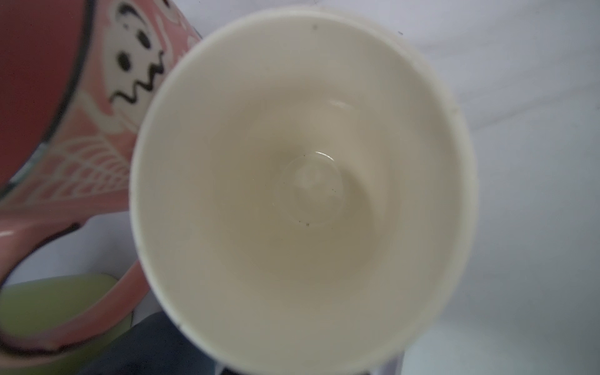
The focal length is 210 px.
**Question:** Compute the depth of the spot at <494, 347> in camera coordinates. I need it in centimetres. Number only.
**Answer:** 12.8

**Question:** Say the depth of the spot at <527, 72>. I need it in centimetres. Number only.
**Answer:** 13.4

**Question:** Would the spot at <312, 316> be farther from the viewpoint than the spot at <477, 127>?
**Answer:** No

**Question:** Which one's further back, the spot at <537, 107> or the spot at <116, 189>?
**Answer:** spot at <537, 107>

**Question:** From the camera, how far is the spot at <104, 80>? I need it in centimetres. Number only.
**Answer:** 4.5

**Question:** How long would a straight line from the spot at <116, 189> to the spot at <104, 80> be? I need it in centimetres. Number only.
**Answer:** 3.1

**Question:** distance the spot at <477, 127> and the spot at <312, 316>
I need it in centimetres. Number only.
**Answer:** 15.4

